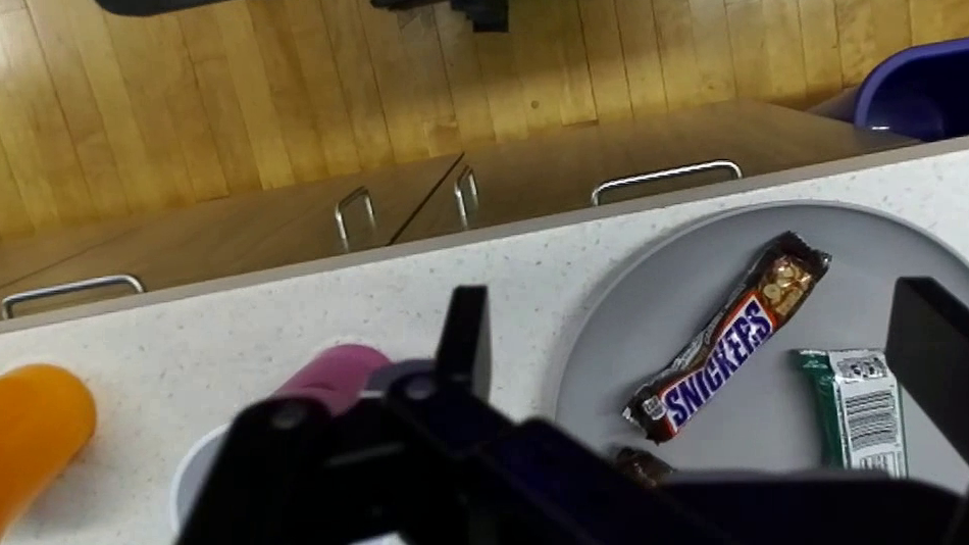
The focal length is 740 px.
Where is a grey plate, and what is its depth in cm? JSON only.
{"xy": [754, 431], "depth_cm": 42.7}
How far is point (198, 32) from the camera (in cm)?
122.0
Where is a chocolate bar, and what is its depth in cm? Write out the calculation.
Position in the image: (772, 290)
Edges: (645, 432), (810, 245)
Size in pixels = sqrt((810 - 645)**2 + (432 - 245)**2) = 249 px
Real size ~ 13.1 cm
Depth = focal length * real size / size in pixels = 740 * 13.1 / 249 = 38.9 cm
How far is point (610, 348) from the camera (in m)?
0.412
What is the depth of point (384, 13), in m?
1.216
